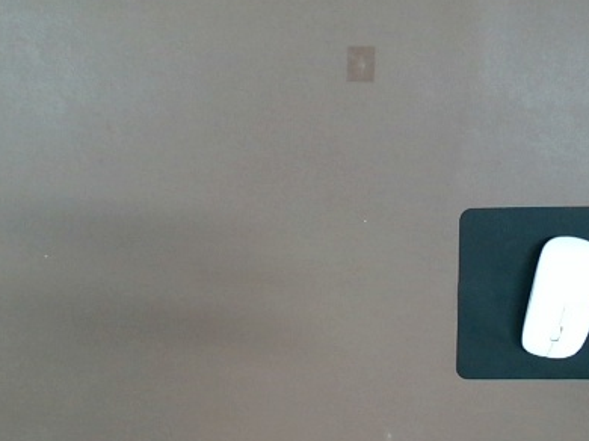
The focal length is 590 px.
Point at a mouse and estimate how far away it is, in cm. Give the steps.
Location: (570, 274)
Edges: (551, 357), (577, 238)
Size in pixels = sqrt((577 - 551)^2 + (357 - 238)^2) = 122 px
Actual size ≈ 10.9 cm
Distance = focal length * actual size / size in pixels = 590 * 10.9 / 122 = 52.7 cm
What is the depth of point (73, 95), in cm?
53.1
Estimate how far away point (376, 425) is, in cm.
57.3
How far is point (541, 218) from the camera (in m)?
0.523
